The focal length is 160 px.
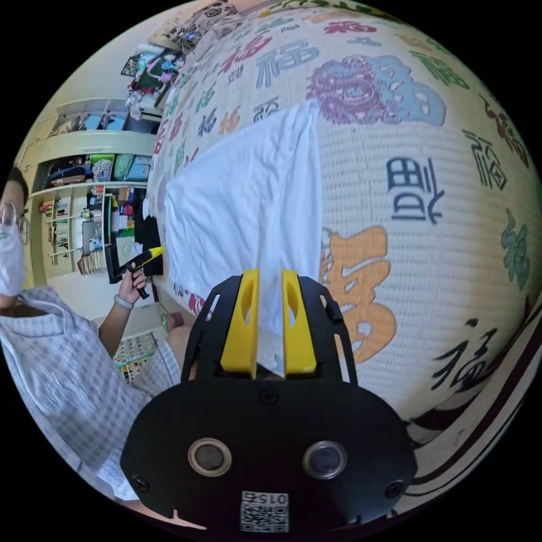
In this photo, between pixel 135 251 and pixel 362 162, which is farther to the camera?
pixel 135 251

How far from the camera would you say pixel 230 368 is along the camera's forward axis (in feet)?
0.193

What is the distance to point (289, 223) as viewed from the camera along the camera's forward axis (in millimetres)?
196

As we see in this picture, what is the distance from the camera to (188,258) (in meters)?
0.402

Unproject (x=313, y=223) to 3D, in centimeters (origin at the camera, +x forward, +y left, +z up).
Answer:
(17.9, -5.0, 6.1)

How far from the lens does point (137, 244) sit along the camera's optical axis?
0.646 meters

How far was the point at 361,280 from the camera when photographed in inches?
6.26

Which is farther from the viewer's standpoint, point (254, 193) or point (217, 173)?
point (217, 173)

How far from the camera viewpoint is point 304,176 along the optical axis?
173mm

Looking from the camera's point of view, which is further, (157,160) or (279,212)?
(157,160)

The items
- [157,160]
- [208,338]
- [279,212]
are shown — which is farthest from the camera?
[157,160]

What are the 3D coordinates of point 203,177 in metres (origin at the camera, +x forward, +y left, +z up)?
(0.299, 0.153, 0.217)

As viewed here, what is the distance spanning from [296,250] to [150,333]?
95.91 inches

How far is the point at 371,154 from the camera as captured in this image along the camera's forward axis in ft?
0.396

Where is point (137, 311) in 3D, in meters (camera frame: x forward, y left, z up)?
(2.109, 2.311, -0.645)

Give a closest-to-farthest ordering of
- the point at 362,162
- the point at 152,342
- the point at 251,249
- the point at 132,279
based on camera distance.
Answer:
the point at 362,162 → the point at 251,249 → the point at 132,279 → the point at 152,342

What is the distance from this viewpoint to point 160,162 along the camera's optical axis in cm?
52.2

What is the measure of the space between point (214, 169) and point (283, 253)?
0.783ft

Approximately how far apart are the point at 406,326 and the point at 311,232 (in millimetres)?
156

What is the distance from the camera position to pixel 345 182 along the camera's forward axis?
5.78 inches

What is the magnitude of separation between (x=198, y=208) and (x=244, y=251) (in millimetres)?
189

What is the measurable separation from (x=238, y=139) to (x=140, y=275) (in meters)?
0.499

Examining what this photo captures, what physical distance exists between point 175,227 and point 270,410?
52.8cm
